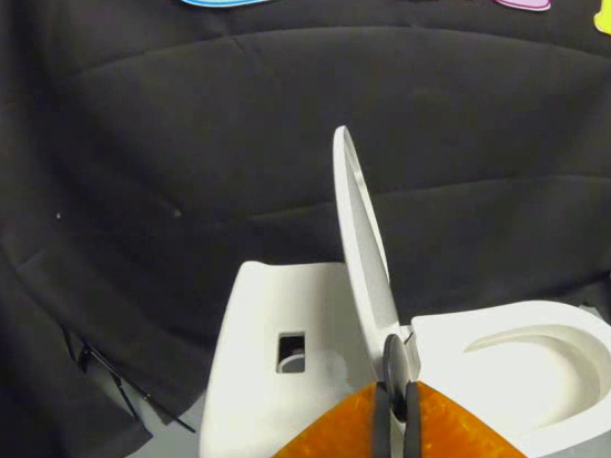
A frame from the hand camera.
<question>Of the two, pixel (416, 48) and the white toilet @ (266, 383), which is closest to the camera? Answer in a sentence.</question>
<answer>Measured from the camera, the closer of pixel (416, 48) and the white toilet @ (266, 383) is the white toilet @ (266, 383).</answer>
<question>Taking depth into account, what's the distance between pixel (416, 276) and the white toilet @ (266, 383)? No need to be exact. Answer in a sentence.</question>
<answer>The distance from pixel (416, 276) to the white toilet @ (266, 383) is 61 centimetres.</answer>
<question>I'm checking: pixel (578, 98) further than 50 centimetres from the camera? Return a boolean.</question>
<answer>True</answer>
<question>Measure how far pixel (288, 350) and pixel (586, 335) are from each other. No need to be exact. Answer in a sentence.</question>
<answer>The direct distance between pixel (288, 350) and pixel (586, 335) works out to 56 centimetres.</answer>
<question>Please estimate how far pixel (112, 211) lies from pixel (416, 48). No need to be exact. Answer in a sentence.</question>
<answer>Pixel (112, 211) and pixel (416, 48) sit about 72 centimetres from each other.</answer>
<question>Which is closer to where the photo was taken from, pixel (416, 276) or pixel (586, 335)? Answer in a sentence.</question>
<answer>Pixel (416, 276) and pixel (586, 335) differ in depth, and the closer of them is pixel (586, 335).</answer>
